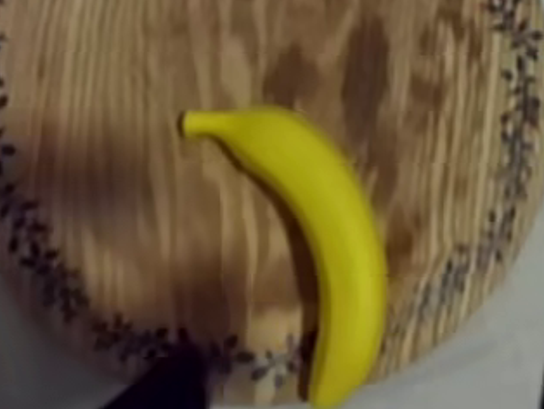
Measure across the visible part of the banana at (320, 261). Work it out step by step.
Physical span ≈ 14.3 cm
Endpoints: (249, 110), (371, 369)
Apparent span = √((371 − 249)² + (369 − 110)²) = 286 px
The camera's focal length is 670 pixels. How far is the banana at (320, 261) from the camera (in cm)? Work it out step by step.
Depth = focal length × physical span / apparent span = 670 × 14.3 / 286 = 33.5 cm
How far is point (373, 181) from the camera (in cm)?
36.0
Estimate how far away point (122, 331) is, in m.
0.322
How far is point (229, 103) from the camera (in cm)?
34.8
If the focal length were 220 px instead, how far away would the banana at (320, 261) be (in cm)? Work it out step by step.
Depth = focal length × physical span / apparent span = 220 × 14.3 / 286 = 11.0 cm
